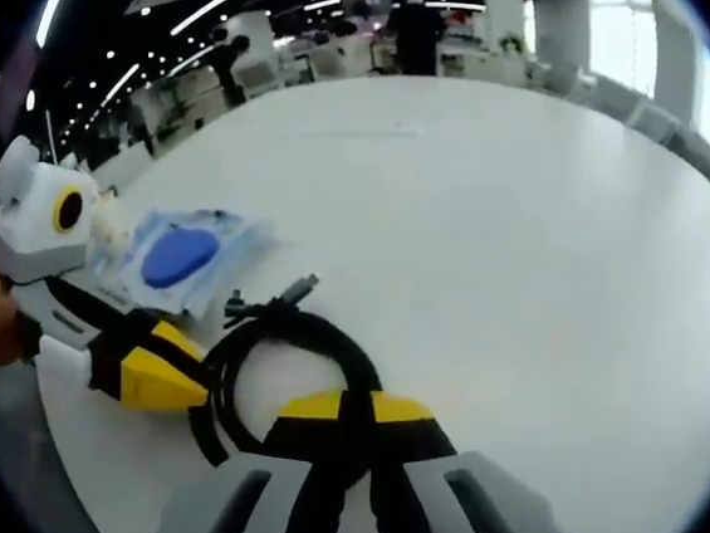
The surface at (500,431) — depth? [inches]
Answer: 3.8
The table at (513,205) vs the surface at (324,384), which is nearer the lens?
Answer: surface at (324,384)
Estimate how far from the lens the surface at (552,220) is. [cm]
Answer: 18.6
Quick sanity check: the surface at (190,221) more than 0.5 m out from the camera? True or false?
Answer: False.
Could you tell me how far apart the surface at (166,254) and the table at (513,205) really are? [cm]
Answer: 33.5
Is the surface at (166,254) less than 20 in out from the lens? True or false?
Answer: True.
